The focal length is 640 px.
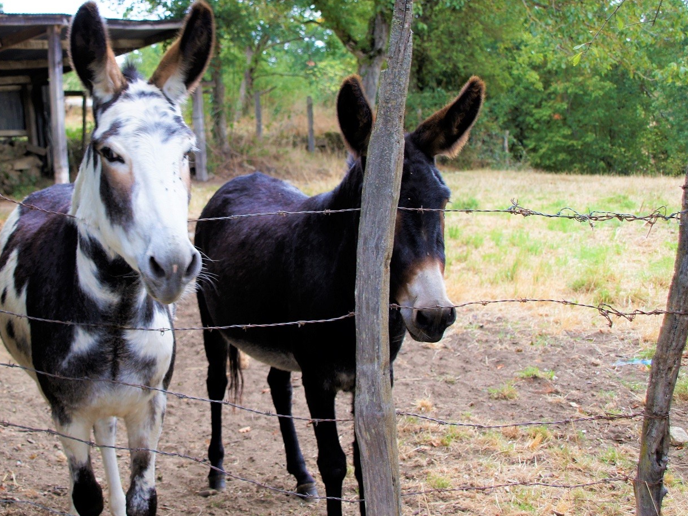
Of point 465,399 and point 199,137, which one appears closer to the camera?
point 465,399

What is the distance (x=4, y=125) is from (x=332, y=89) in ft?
49.1

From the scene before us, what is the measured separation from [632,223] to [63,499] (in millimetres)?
7609

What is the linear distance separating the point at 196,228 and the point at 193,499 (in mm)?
1745

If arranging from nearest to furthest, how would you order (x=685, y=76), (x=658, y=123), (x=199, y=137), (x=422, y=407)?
(x=422, y=407), (x=685, y=76), (x=199, y=137), (x=658, y=123)

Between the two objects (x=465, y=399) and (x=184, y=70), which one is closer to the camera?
(x=184, y=70)

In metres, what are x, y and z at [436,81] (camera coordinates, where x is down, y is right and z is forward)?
(-5.96, 3.12, 21.68)

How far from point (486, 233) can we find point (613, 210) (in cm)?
225

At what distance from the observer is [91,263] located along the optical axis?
8.42 feet

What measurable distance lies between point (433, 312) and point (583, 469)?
1984mm

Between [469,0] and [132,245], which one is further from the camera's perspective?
[469,0]

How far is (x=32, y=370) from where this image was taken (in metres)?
3.02

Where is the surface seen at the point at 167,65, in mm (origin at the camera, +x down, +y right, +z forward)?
(-777, -712, 2548)

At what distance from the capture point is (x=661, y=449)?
2264 mm

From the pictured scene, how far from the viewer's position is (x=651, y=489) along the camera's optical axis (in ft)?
7.45

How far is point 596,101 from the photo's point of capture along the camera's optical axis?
874 inches

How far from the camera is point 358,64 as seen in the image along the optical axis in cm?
1854

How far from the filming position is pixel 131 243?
215 cm

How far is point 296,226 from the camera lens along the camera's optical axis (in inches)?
128

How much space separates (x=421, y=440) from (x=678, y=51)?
748 inches

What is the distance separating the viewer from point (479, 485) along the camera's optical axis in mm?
3535

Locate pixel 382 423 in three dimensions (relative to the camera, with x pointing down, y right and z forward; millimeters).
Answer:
(512, 119, 2001)

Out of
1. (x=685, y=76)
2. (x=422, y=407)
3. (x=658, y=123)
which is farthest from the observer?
(x=658, y=123)
